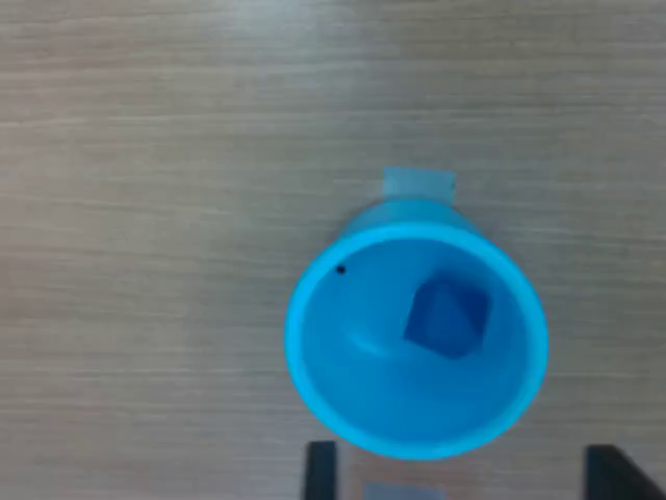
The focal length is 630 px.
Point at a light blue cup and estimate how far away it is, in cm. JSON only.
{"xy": [417, 335], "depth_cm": 30.2}
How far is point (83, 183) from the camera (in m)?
0.312
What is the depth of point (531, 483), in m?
0.343
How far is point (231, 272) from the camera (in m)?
0.320
